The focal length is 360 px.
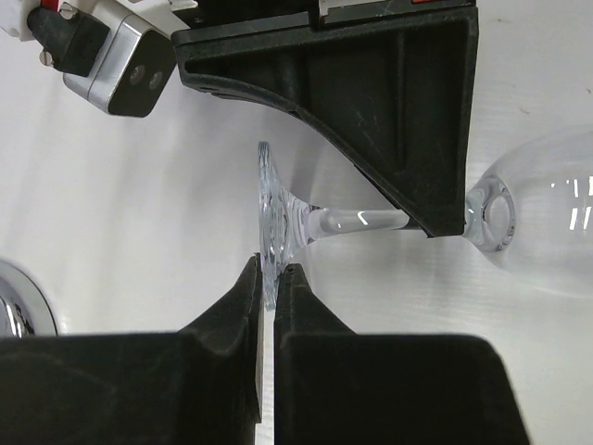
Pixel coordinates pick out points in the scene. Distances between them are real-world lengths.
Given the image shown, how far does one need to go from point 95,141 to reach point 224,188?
10.1 centimetres

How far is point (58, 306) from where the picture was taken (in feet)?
0.755

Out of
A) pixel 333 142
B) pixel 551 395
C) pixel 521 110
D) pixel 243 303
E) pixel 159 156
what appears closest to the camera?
pixel 243 303

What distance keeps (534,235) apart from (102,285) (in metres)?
0.260

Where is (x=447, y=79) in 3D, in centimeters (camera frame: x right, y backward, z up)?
(5.4, -13.0, 5.3)

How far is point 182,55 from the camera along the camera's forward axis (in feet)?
0.389

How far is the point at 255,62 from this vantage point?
0.124 metres

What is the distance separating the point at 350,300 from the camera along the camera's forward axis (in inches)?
8.15

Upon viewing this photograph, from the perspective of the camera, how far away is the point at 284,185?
22.5cm

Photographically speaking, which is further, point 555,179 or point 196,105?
point 196,105

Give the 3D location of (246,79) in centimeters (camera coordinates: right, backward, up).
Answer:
(-1.8, -12.7, 5.2)

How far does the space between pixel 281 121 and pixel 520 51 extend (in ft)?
0.502

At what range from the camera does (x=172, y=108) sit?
0.245 metres

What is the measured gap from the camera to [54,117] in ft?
0.843

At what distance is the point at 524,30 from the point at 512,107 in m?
0.052

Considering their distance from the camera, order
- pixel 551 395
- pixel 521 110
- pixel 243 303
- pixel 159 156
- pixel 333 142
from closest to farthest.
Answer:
pixel 243 303
pixel 333 142
pixel 551 395
pixel 521 110
pixel 159 156

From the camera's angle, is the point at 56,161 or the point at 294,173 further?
the point at 56,161

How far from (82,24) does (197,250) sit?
0.130 metres

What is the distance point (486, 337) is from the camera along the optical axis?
194mm

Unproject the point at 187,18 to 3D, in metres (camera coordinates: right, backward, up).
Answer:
(-0.035, -0.114, 0.066)

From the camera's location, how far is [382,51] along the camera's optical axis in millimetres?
126

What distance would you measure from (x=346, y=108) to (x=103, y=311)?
0.194 meters
